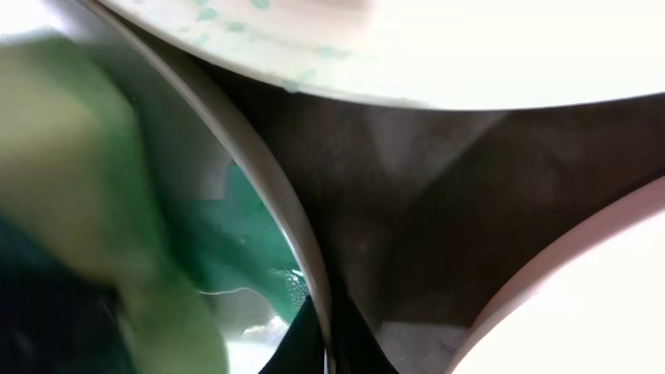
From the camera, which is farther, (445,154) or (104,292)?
(104,292)

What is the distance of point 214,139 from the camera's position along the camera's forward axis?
0.081 meters

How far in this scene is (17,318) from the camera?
3.19 inches

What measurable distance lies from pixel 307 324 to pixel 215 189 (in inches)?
1.60

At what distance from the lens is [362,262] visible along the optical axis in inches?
3.52

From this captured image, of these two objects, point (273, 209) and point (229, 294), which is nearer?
point (273, 209)

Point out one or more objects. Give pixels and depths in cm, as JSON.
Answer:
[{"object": "dark tray", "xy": [417, 208], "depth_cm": 7.7}]

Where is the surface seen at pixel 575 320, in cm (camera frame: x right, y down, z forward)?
(4.6, 2.5, 6.2)

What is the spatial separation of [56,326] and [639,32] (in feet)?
0.423

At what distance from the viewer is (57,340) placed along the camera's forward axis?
8.4 cm

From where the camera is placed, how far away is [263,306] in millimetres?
103

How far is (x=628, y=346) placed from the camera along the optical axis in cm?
6.4

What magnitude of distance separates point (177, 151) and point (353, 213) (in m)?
0.047

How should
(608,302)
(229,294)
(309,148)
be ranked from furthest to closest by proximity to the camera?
1. (229,294)
2. (309,148)
3. (608,302)

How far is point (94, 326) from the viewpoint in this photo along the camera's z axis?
89 millimetres

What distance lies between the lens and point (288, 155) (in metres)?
0.083

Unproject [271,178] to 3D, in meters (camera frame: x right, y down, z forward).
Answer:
(-0.014, -0.002, 0.080)

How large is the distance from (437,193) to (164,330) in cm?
8.6
